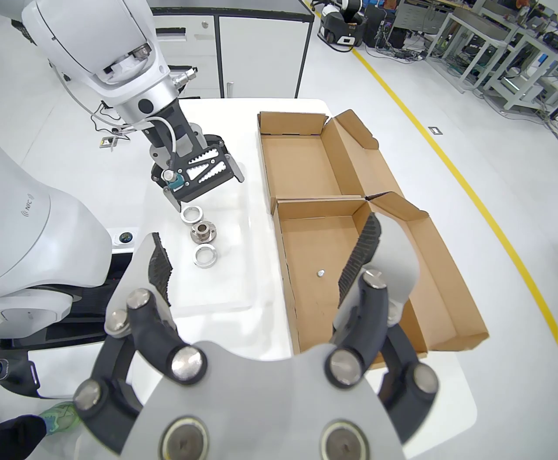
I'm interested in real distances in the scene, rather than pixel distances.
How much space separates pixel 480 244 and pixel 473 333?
4.636ft

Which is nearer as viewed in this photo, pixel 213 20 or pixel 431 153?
pixel 213 20

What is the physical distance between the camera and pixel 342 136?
0.613 meters

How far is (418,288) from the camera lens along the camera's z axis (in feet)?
1.563

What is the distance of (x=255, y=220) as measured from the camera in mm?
501

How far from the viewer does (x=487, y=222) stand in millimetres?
1485

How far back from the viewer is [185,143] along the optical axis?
263 mm

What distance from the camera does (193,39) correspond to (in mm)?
801

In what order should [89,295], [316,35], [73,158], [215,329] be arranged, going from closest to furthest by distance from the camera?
[215,329]
[89,295]
[73,158]
[316,35]

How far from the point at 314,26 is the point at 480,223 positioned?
143.15 inches

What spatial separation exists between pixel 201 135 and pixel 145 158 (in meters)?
1.514

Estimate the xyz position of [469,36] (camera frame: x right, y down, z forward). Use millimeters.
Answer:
(3091, -2855, 2804)

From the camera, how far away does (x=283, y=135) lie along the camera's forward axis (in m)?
0.665

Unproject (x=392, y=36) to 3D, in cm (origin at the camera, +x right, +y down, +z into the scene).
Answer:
(192.7, -290.1, 305.1)

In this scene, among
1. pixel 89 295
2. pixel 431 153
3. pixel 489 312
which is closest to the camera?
pixel 89 295

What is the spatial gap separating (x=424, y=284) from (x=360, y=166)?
348 millimetres

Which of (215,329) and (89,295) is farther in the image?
(89,295)

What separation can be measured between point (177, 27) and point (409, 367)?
112.3cm

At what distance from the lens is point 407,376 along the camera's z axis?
0.207ft

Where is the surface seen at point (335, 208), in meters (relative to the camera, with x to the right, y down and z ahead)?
(0.153, -0.033, 0.495)

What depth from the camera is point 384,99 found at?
2.282m

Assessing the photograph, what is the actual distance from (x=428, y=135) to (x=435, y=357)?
232.2cm

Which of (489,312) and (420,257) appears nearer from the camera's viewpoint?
(420,257)
